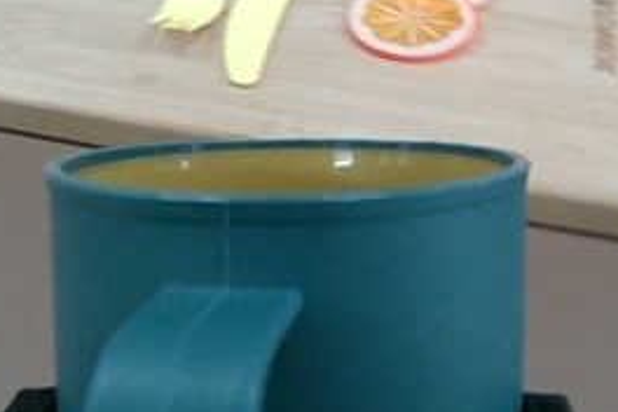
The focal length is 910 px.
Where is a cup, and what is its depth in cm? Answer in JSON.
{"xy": [291, 314], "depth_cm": 10.6}
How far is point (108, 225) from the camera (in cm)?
11.4
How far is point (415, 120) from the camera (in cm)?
35.4
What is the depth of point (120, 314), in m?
0.12
